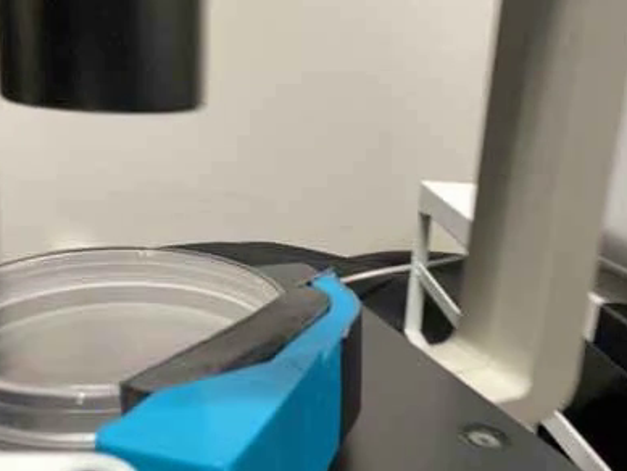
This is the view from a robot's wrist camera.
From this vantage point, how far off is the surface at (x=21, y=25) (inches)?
5.4
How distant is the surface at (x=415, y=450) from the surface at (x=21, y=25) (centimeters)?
12.3
